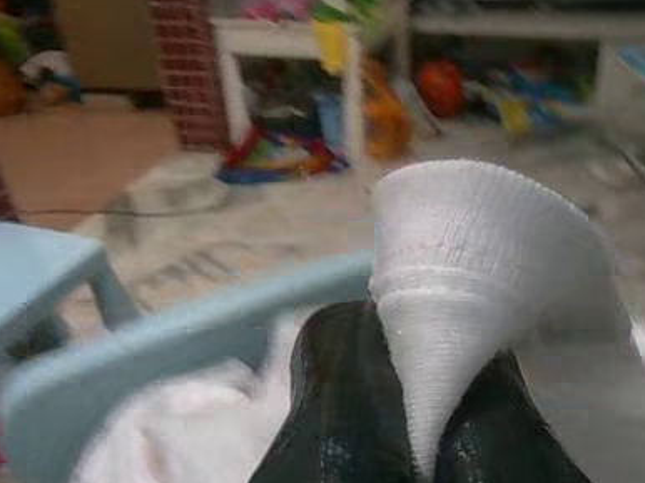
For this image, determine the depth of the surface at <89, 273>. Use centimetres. 115.0 cm from the camera.
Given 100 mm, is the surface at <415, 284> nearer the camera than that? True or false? True
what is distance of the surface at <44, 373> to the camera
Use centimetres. I'd say 35.9 cm.
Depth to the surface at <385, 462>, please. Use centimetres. 5.9 cm, roughly.
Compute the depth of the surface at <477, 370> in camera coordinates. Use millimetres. About 68 mm from the camera.
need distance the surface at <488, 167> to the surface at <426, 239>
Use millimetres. Best guess: 11 mm.
